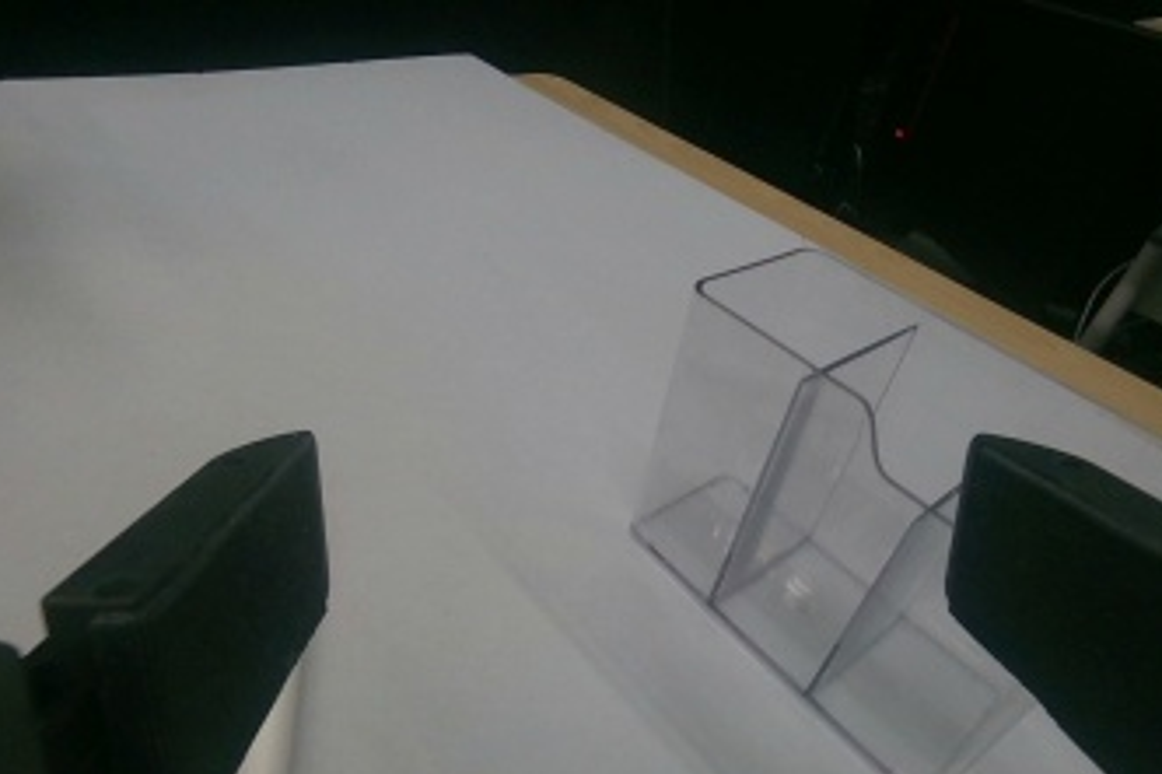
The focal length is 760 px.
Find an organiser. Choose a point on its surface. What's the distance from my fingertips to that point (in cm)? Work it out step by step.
Where the fingertips would meet: pixel (612, 464), depth ≈ 11.2 cm
Organiser: pixel (834, 394), depth ≈ 18.8 cm
Forward = object depth - fingertip depth = 18.8 - 11.2 = 7.6 cm
Right of the fingertips ≈ 6.1 cm
Down from the fingertips ≈ -1.3 cm
Distance = √(forward² + right² + down²) = √(7.6² + 6.1² + (-1.3)²) = 9.8 cm
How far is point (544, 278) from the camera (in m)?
0.420
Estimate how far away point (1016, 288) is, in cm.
184.1
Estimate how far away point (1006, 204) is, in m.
1.840
